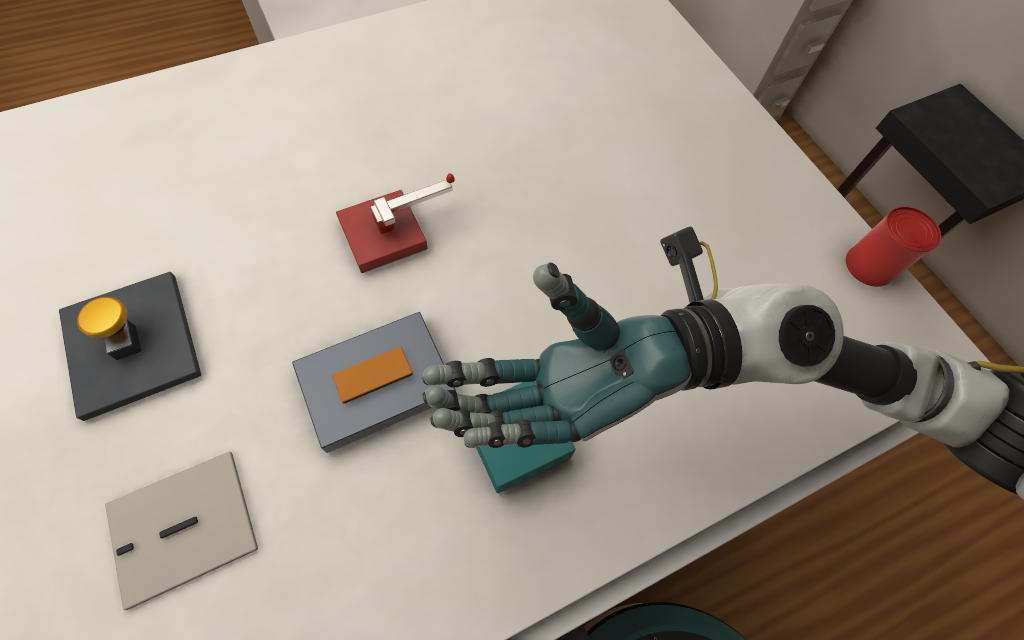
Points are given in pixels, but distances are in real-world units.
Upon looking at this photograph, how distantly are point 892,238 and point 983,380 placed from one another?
0.994 feet

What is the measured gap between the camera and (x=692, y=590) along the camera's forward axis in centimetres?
149.9

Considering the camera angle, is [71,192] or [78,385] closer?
[78,385]

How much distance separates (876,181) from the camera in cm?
204.9

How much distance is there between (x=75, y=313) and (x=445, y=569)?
1.882ft

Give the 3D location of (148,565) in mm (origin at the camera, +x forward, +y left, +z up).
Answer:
(611, 393, -266)

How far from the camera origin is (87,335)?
2.188 feet

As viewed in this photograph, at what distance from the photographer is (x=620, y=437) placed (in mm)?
702

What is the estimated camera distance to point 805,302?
1.304ft

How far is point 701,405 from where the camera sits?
2.380 ft

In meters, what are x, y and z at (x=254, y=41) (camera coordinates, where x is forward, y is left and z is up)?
(2.332, 1.064, 1.151)

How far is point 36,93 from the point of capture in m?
2.155

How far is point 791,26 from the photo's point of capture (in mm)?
1787

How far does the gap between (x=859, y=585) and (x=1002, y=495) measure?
54.9cm

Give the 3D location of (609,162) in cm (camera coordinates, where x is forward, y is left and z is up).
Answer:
(89.6, -15.5, 25.0)

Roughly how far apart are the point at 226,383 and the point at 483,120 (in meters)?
0.555

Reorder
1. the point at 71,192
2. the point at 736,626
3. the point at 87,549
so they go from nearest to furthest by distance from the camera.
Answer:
the point at 87,549 → the point at 71,192 → the point at 736,626

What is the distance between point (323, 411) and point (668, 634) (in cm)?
98.2

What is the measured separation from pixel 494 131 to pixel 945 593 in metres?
1.703

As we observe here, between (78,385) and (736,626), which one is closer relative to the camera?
(78,385)

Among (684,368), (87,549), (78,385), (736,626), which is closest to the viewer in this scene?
(684,368)

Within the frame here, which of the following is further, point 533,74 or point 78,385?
point 533,74

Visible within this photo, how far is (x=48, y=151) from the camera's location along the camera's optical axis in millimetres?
856
